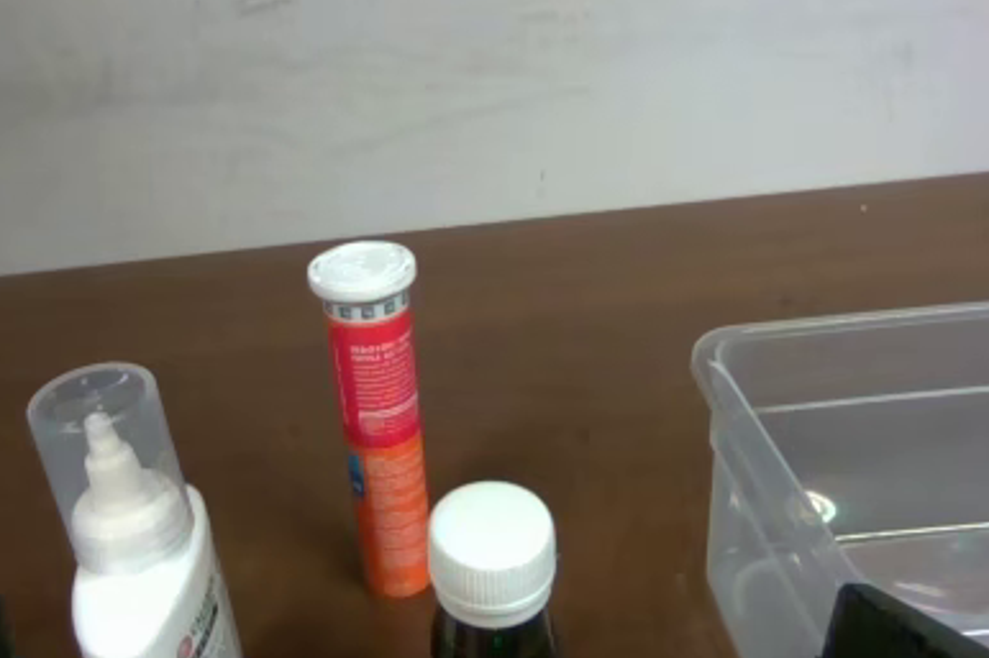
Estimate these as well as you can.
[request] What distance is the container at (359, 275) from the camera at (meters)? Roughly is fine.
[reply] 0.26
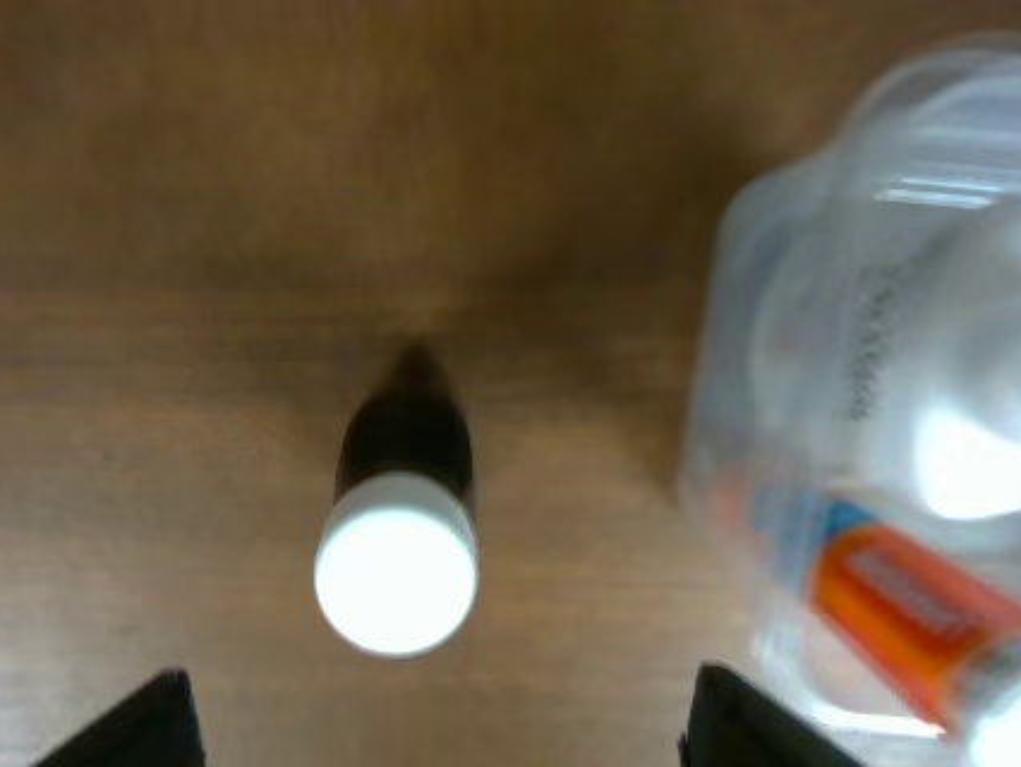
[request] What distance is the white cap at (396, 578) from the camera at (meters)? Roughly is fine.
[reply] 0.14
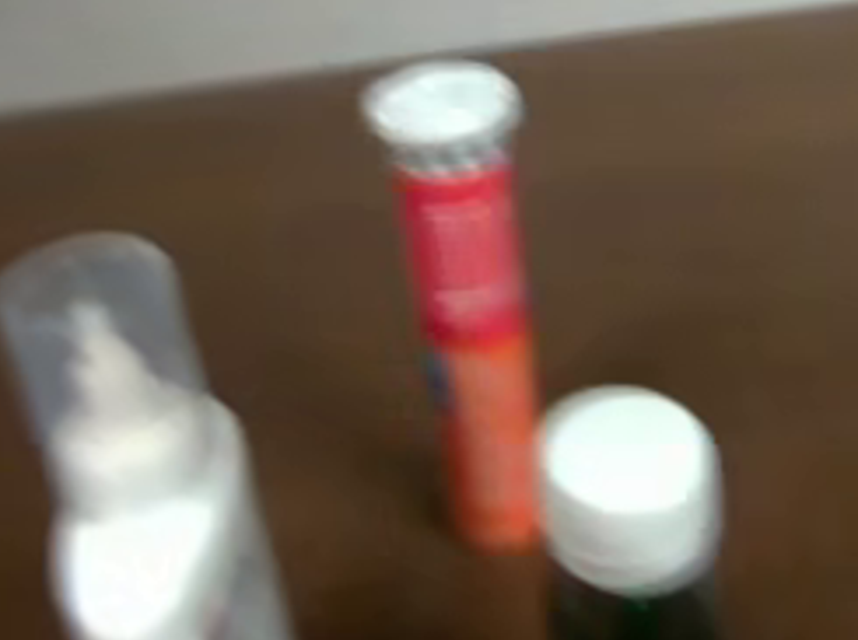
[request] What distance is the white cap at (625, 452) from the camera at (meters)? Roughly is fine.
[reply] 0.19
